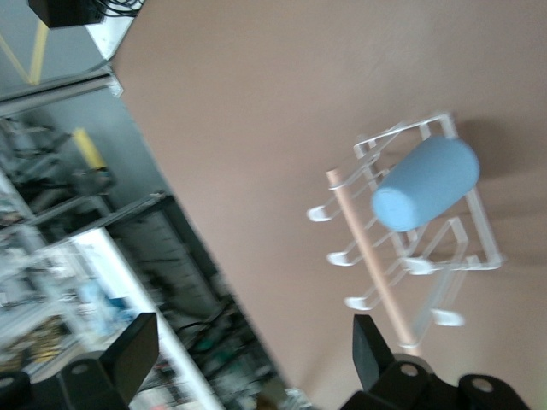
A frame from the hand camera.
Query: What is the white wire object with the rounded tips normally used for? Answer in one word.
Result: Drying
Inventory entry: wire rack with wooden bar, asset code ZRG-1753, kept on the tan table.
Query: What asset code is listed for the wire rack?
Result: The wire rack's asset code is ZRG-1753.
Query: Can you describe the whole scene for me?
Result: A light blue cup-like object rests on a white wire rack with a pale wooden bar, standing on a plain tan surface. Dark gripper fingers show along the bottom edge. To the left, past the edge of the surface, is a cluttered, blurry background with shelves and equipment.
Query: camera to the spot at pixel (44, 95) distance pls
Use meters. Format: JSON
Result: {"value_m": 0.780}
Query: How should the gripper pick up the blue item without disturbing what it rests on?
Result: Grip it gently around its sides and lift it clear of the wires before moving it away.
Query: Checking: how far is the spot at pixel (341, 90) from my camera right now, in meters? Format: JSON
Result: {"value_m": 0.481}
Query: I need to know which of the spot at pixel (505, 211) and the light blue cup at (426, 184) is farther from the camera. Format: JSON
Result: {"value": "spot at pixel (505, 211)"}
